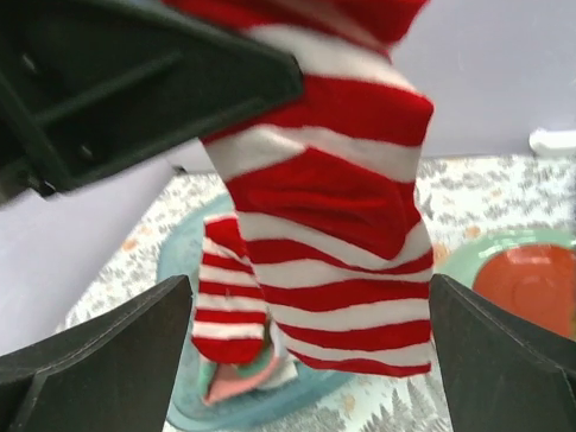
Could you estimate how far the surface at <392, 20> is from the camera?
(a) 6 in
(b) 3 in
a
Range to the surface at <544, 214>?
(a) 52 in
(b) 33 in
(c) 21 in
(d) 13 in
c
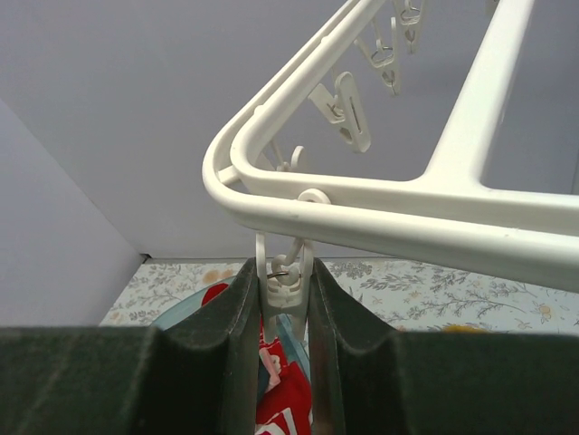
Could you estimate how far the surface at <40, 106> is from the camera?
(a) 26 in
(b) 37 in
a
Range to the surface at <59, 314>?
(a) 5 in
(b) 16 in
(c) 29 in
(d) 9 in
c
